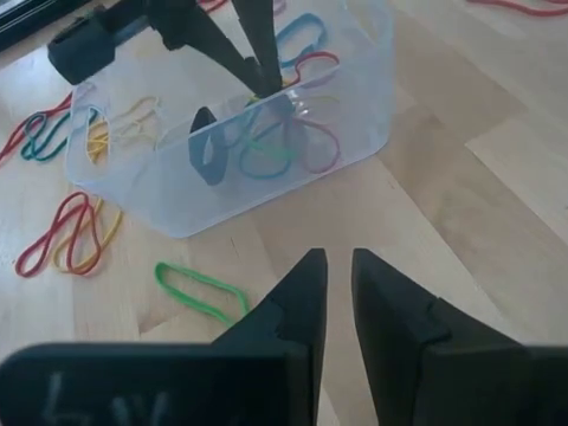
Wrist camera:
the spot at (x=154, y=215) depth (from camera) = 9.6 inches.
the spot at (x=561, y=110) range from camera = 8.8 inches.
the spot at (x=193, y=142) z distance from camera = 7.9 inches.
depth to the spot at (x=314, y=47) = 13.3 inches.
